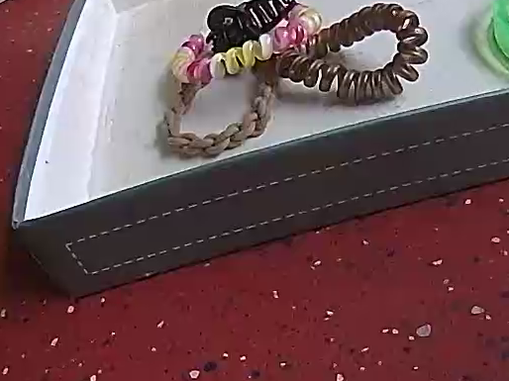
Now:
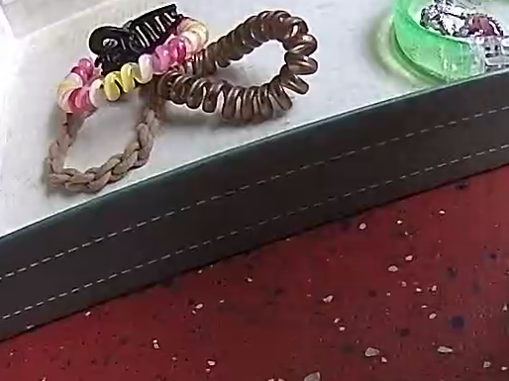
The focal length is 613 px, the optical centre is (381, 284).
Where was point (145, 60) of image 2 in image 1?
[265, 40]
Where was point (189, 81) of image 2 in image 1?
[307, 62]
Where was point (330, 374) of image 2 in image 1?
[440, 327]
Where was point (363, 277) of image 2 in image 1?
[469, 245]
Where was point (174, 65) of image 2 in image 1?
[292, 46]
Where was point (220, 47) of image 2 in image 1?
[334, 32]
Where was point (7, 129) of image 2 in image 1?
[116, 95]
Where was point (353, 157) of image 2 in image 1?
[467, 138]
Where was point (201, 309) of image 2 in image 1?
[319, 265]
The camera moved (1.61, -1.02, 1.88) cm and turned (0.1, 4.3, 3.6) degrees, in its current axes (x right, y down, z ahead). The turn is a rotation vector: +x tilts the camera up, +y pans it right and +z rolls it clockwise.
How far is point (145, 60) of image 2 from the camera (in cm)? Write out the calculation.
Match in image 1: (265, 40)
Lens distortion: too large to triangulate
Estimated depth ≈ 18.4 cm
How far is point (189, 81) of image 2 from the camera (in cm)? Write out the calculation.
Match in image 1: (307, 62)
Lens distortion: too large to triangulate
Estimated depth ≈ 18.8 cm
